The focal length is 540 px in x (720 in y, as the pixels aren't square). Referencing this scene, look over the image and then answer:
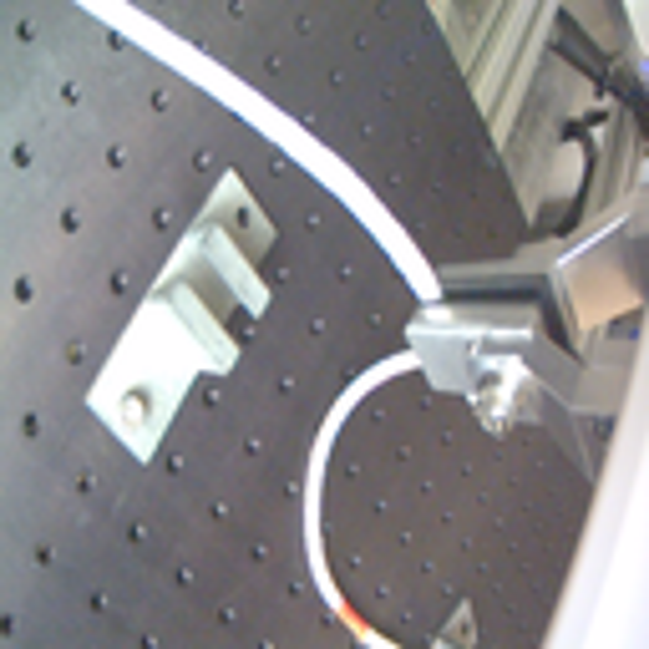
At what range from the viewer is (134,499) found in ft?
0.616

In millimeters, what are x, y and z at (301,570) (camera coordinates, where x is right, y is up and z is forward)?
(-9, -81, 233)

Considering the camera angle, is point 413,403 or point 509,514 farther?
point 509,514

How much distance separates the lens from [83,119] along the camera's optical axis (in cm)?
17.6

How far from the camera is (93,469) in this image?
0.587 ft

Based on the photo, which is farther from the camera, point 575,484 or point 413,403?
point 575,484

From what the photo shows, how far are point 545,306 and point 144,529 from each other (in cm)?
15.1

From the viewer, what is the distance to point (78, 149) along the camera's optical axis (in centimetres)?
17.5

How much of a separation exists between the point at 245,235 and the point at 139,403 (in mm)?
66

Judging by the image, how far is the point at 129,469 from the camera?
187 millimetres

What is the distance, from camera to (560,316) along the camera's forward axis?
121 mm

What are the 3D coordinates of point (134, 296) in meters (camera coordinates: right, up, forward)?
(-0.068, 0.009, 0.188)

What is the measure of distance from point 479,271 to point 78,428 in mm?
137

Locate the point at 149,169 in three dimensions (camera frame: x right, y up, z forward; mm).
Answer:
(-64, 44, 191)

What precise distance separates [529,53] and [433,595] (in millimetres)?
303

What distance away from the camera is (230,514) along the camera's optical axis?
212mm

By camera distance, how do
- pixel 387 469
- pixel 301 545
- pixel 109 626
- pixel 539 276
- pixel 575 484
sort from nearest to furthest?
pixel 539 276 < pixel 109 626 < pixel 301 545 < pixel 387 469 < pixel 575 484

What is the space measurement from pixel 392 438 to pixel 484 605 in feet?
0.415

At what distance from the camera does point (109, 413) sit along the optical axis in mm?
180

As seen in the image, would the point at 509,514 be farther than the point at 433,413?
Yes

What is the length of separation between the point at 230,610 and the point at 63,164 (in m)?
0.147

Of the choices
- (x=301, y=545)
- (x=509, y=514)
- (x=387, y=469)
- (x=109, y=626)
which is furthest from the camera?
(x=509, y=514)

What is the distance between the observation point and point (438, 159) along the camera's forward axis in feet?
0.946
